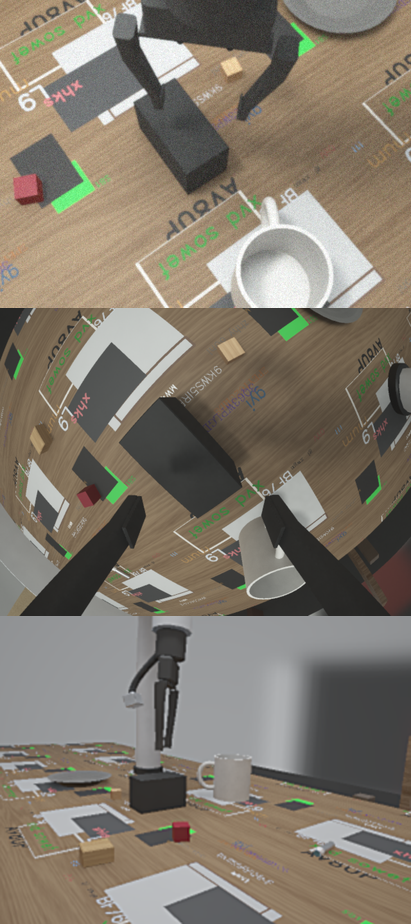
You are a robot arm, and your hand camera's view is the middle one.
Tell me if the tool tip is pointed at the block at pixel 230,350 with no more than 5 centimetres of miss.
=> no
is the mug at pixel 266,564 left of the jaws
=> no
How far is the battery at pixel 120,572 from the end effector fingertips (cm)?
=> 33.5 centimetres, roughly.
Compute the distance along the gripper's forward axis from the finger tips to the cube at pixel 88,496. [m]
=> The cube at pixel 88,496: 0.092 metres.
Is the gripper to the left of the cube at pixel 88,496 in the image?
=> no
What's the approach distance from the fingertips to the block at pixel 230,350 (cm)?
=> Approx. 9.5 centimetres.
